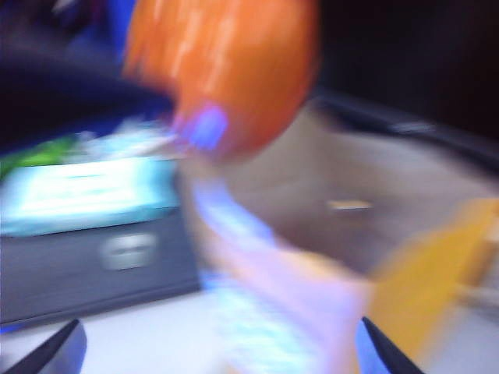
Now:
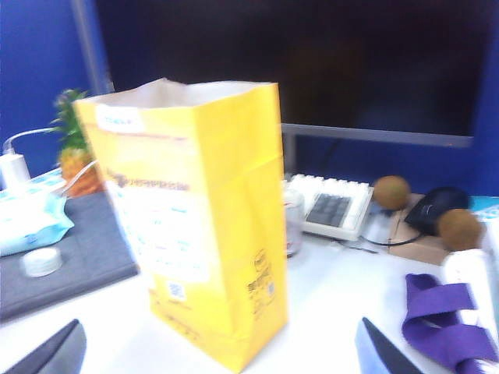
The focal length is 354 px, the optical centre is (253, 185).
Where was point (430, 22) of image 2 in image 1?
out of view
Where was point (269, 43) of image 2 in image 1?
[460, 16]
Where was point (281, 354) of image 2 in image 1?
out of view
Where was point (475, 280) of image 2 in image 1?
out of view
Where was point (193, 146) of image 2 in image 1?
[345, 329]
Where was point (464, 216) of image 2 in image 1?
out of view
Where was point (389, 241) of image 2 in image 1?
out of view
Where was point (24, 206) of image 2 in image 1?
[119, 173]
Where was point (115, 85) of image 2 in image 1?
hidden
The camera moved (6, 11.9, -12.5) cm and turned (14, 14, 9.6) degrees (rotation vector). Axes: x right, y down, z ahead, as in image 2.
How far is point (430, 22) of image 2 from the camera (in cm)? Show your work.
In image 1: out of view, so can't triangulate
Estimated depth ≈ 42.8 cm
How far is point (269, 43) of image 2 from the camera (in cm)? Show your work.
In image 1: (460, 16)
Lens distortion: small
Without the rotation = (460, 16) rotated by (-14, -14, -9.6) degrees = (327, 103)
Shift in y = 103 − 43 = 60 px
Pixels from centre = 103 − 185 = -82 px
Depth = (focal length × move down − pixels from centre × move ahead) ÷ shift = (354 × 11.9 − (-82) × (-12.5)) ÷ 60 = (4212.6 − 1025) ÷ 60 = 3187.6 ÷ 60 = 53.1 cm
